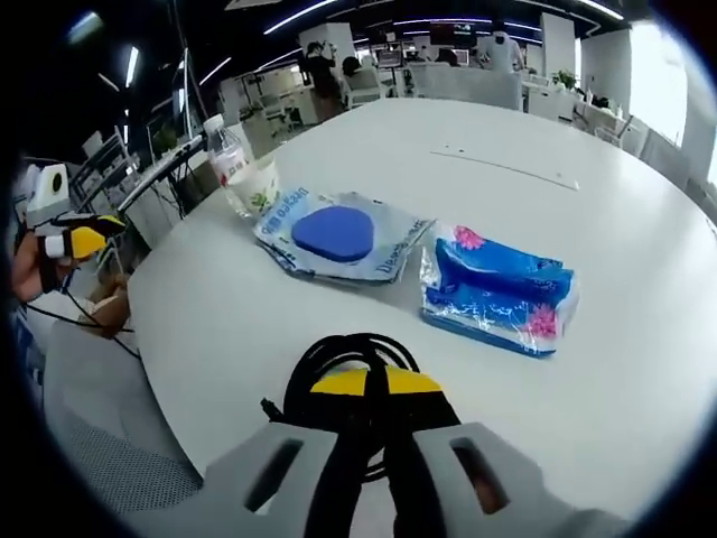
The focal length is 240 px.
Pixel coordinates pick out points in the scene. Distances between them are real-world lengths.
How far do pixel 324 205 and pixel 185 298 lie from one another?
9.43 inches

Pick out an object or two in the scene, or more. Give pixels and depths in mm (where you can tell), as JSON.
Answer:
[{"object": "packet", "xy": [392, 238], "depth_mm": 248}, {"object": "bottle", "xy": [227, 155], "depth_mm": 277}, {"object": "grey chair seat", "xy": [101, 415]}, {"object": "tissue pack", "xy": [499, 293], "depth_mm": 179}, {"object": "cable", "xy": [326, 364]}]

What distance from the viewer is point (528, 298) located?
6.57 inches

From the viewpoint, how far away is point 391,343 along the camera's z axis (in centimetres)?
17.3

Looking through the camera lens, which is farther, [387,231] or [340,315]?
[387,231]

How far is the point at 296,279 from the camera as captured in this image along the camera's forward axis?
24.3 cm

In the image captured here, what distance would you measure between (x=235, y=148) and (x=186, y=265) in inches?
8.03

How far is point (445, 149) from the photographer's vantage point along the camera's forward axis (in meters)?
0.406

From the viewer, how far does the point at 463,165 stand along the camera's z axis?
1.170ft

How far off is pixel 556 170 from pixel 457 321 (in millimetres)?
390

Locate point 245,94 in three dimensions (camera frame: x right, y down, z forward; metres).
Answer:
(-2.597, -3.540, 3.528)

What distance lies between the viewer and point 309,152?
0.506 metres

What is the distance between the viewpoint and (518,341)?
15.6cm

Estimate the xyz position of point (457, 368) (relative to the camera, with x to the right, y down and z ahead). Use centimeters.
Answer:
(6.7, 7.9, 15.7)

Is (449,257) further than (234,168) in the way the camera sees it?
No

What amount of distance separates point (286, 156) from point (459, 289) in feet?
1.747

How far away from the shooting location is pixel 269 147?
3.299 meters
